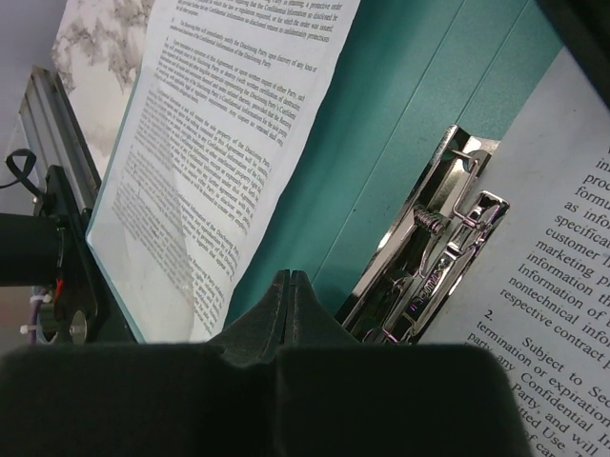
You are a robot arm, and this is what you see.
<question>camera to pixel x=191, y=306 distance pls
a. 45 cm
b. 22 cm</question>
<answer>b.</answer>
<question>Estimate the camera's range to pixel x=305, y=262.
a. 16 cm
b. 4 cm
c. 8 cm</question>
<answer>a.</answer>
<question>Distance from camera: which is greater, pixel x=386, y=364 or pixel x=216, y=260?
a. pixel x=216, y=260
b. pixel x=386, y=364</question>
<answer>a.</answer>
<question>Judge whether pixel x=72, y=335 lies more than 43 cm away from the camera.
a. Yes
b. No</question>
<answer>b.</answer>
